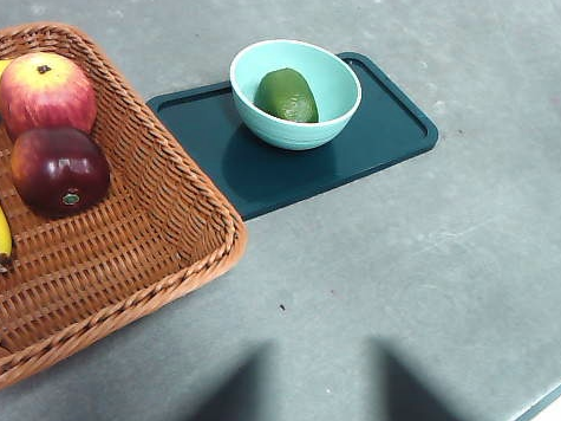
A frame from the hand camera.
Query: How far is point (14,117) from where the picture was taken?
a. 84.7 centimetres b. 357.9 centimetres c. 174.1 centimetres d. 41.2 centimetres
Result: d
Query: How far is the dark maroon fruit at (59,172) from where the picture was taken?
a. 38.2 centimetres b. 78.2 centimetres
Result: a
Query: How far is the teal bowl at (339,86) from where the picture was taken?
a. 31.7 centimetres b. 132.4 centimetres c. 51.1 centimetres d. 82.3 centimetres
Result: c
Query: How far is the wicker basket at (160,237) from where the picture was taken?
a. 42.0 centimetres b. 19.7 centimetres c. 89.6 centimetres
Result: a
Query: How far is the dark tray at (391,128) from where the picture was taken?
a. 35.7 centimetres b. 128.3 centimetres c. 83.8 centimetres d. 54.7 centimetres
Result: d
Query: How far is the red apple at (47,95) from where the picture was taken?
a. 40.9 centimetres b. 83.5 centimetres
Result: a
